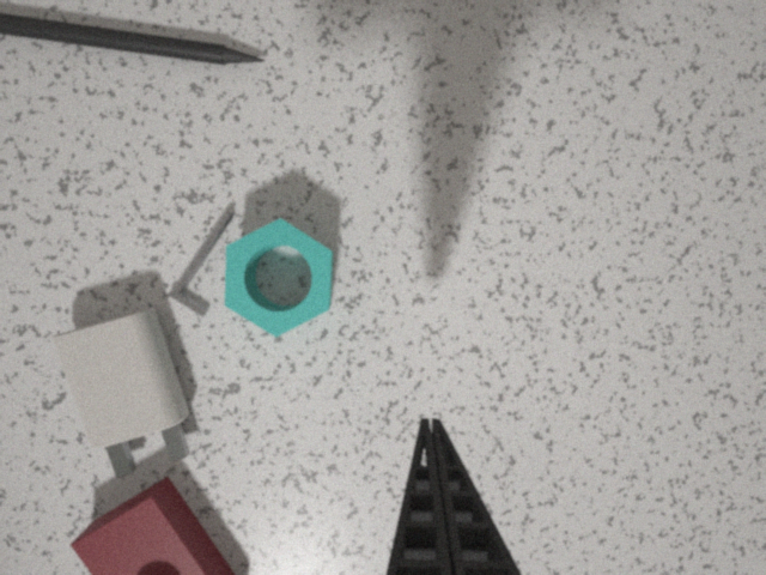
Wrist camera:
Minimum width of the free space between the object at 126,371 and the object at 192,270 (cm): 0.7 cm
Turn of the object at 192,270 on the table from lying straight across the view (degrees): 56°
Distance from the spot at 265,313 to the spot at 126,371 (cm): 5.7 cm
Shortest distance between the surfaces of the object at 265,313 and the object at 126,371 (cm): 3.1 cm
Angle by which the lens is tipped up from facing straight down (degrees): 6°
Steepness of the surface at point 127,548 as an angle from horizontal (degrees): 0°
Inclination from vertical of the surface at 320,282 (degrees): 90°
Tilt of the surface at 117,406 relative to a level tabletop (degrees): 0°
